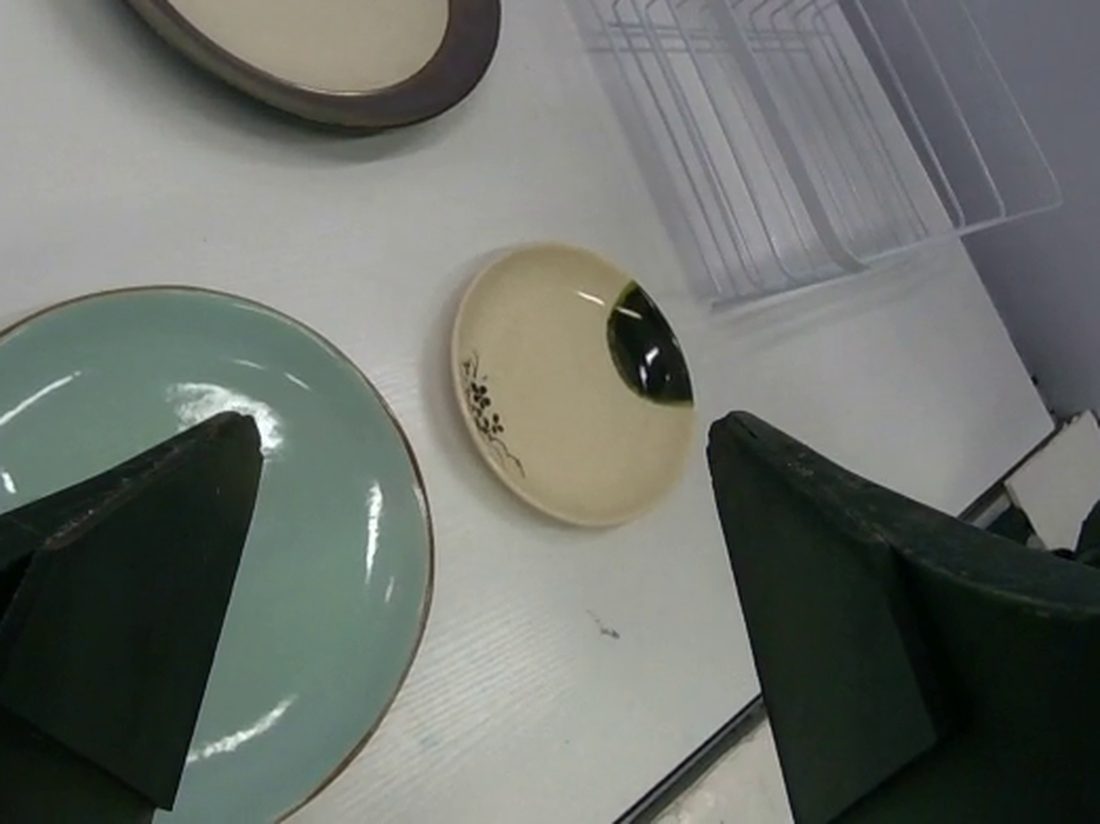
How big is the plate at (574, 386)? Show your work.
Physical size ≈ 15.1 cm
Edge pixels: (507, 255), (637, 515)
Apparent size = sqrt((637 - 507)^2 + (515 - 255)^2) = 291 px
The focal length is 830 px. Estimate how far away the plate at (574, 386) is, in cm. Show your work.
Depth = focal length * physical size / apparent size = 830 * 15.1 / 291 = 43.1 cm
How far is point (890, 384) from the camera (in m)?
0.60
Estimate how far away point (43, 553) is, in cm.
8.3
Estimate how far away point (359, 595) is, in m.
0.33
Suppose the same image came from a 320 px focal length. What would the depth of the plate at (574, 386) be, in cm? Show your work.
Depth = focal length * physical size / apparent size = 320 * 15.1 / 291 = 16.6 cm
